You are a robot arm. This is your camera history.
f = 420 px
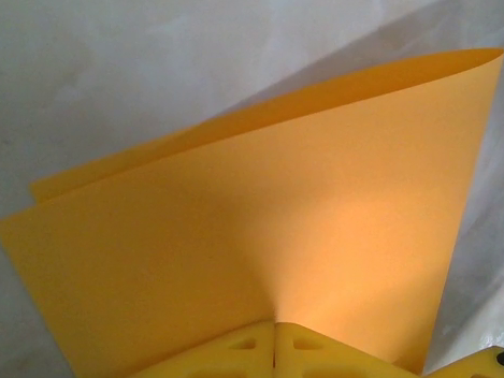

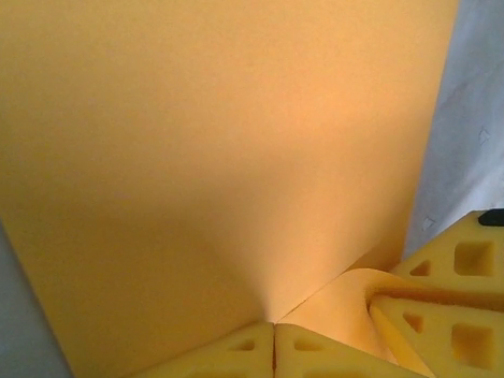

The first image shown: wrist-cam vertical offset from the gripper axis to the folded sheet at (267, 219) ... up by 1.3in
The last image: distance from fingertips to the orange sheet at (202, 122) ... 2.2in
